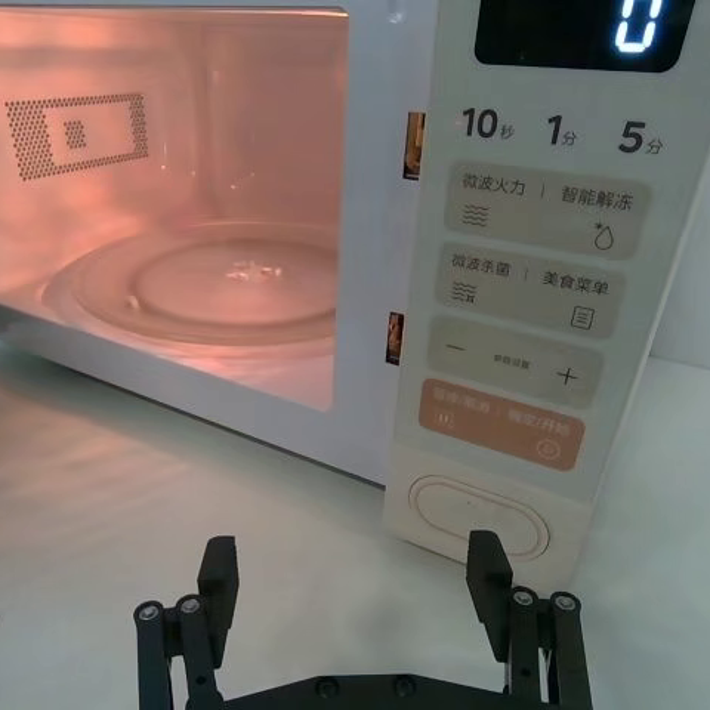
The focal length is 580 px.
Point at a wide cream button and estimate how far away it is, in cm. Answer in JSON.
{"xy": [487, 512], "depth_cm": 23.7}
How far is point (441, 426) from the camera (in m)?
0.23
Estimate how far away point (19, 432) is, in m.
0.35
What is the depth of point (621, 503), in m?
0.31
